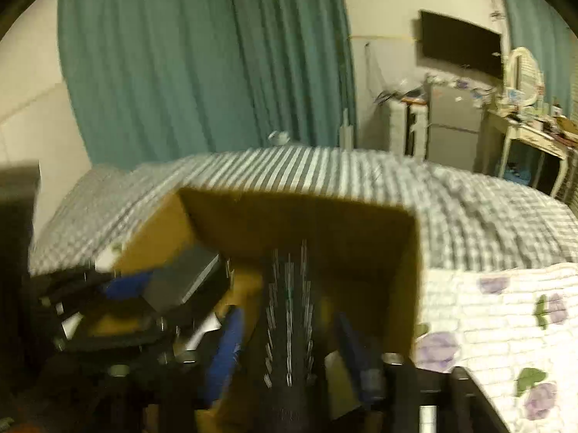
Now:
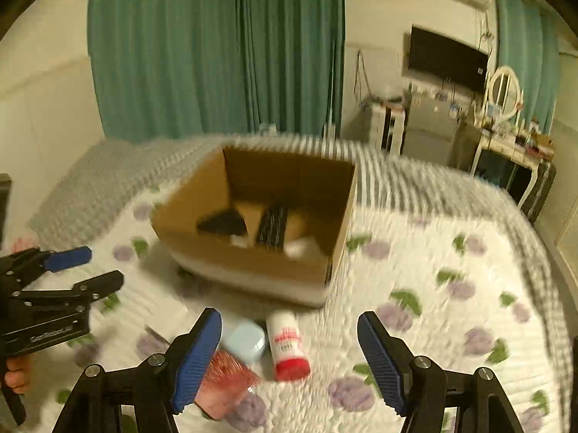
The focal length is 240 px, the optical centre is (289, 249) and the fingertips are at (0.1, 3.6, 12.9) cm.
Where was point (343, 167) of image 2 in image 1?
[392, 217]
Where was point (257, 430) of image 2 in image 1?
out of view
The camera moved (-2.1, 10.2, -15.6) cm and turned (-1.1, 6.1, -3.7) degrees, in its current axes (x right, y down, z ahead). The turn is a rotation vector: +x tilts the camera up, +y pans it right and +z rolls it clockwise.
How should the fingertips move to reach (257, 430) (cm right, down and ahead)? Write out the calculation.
Same point in image 1: out of view, so can't triangulate
Depth ≈ 17.8 cm
Right of the camera ≈ -3.0 cm
Down from the camera ≈ 17.1 cm
Offset = (right, down, depth) − fingertips = (-3.0, 17.1, 17.8) − (0.1, 3.6, 12.9) = (-3.1, 13.5, 4.9) cm
Would the fingertips close on that exact spot? no
